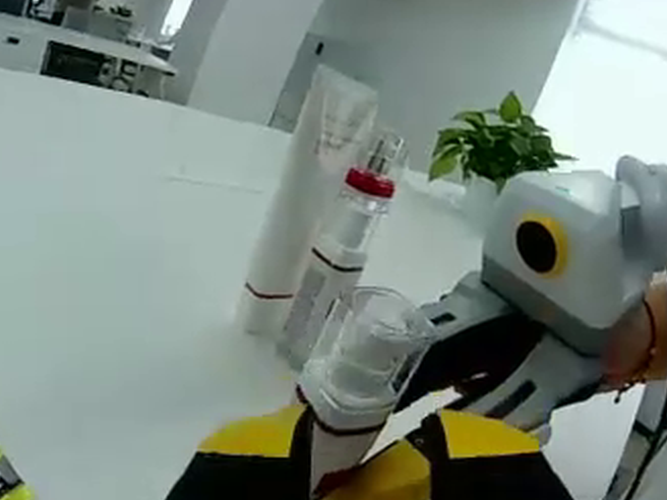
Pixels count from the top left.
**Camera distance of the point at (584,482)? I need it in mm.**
251 millimeters

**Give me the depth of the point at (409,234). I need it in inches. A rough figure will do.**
29 inches

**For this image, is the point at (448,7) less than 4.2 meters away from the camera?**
yes

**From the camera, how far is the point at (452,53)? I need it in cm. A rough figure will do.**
261 centimeters

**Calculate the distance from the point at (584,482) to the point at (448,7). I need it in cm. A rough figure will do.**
311 centimeters

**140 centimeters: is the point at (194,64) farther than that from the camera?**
yes

